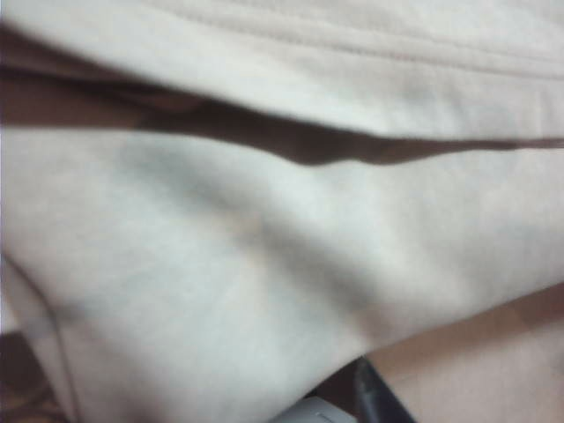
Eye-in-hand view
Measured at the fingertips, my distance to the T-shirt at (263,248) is 0.030 metres.
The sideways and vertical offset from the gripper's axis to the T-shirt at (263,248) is 0.003 metres to the right and 0.028 metres up.
